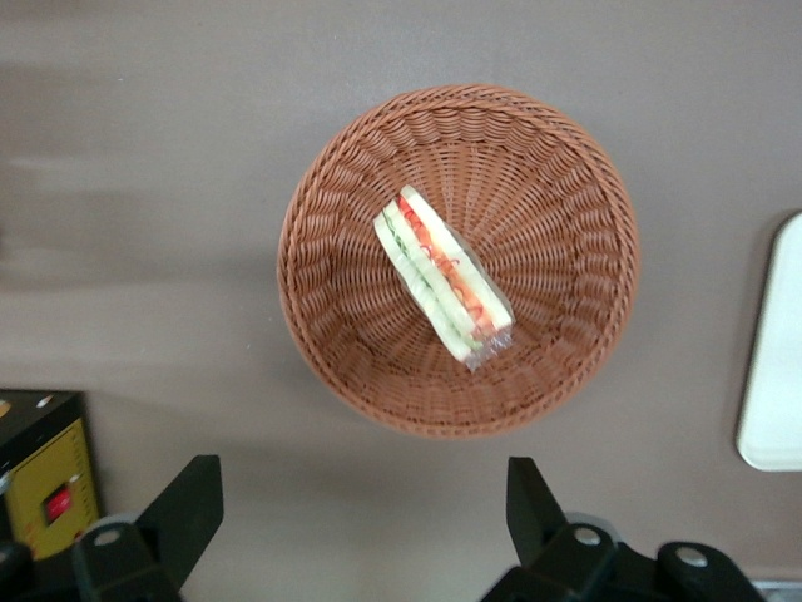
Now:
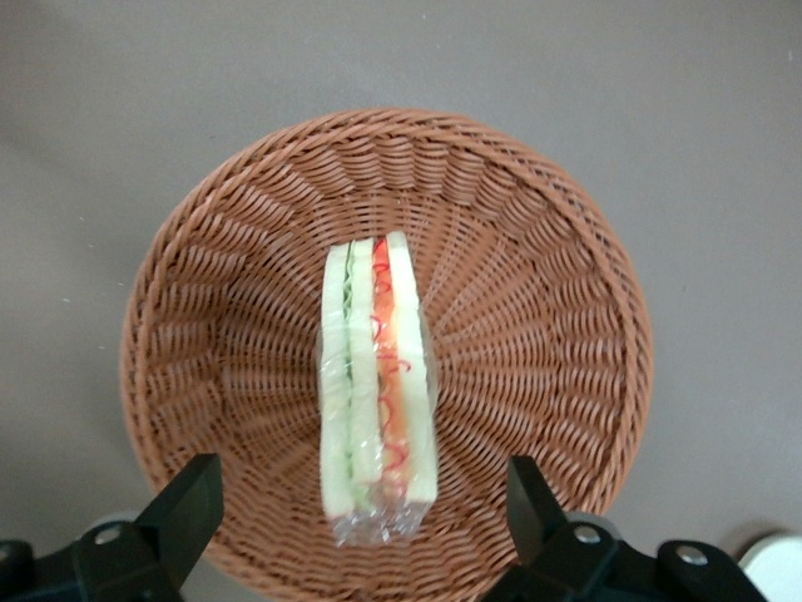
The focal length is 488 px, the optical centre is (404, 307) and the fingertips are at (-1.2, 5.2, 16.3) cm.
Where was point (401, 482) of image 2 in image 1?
[487, 322]
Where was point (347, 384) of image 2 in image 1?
[429, 291]
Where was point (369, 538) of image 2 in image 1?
[486, 357]
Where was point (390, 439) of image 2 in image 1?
[468, 305]
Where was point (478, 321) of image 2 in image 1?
[508, 218]
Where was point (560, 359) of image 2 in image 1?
[574, 231]
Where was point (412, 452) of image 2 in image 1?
[484, 303]
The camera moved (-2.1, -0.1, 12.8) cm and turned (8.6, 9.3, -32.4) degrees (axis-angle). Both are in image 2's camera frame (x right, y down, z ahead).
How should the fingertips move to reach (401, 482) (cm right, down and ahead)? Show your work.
Match in image 1: (487, 322)
Lens distortion: small
Corrected for the turn = (487, 322) rotated by (-8.6, -9.3, 32.4) degrees = (370, 413)
Parallax in y = 413 − 482 = -69 px
Pixels from centre = 413 − 307 = 106 px
Depth = (focal length × move down − pixels from centre × move ahead) ÷ parallax = (488 × (-0.1) − 106 × 12.8) ÷ (-69) = (-48.8 − 1356.8) ÷ (-69) = -1405.6 ÷ (-69) = 20.4 cm
Right of the camera = (x − centre x) × depth ÷ focal length = (401 − 404) × 20.4 ÷ 488 = -0.1 cm
Down from the camera = (y − centre y) × depth ÷ focal length = (482 − 307) × 20.4 ÷ 488 = 7.3 cm
Offset = (right, down, depth) − fingertips = (-0.1, 7.3, 20.4) − (-1.2, 5.2, 16.3) = (1.1, 2.1, 4.1) cm
Between the fingers? no
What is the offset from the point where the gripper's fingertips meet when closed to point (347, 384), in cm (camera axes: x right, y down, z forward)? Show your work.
Match in image 1: (429, 291)
Lens distortion: small
Corrected for the turn = (429, 291) rotated by (-8.6, -9.3, 32.4) degrees = (338, 355)
Parallax in y = 355 − 384 = -29 px
Pixels from centre = 355 − 307 = 48 px
Depth = (focal length × move down − pixels from centre × move ahead) ÷ parallax = (488 × (-0.1) − 48 × 12.8) ÷ (-29) = (-48.8 − 614.4) ÷ (-29) = -663.2 ÷ (-29) = 22.9 cm
Right of the camera = (x − centre x) × depth ÷ focal length = (347 − 404) × 22.9 ÷ 488 = -2.7 cm
Down from the camera = (y − centre y) × depth ÷ focal length = (384 − 307) × 22.9 ÷ 488 = 3.6 cm
Offset = (right, down, depth) − fingertips = (-2.7, 3.6, 22.9) − (-1.2, 5.2, 16.3) = (-1.5, -1.6, 6.6) cm
Between the fingers? no
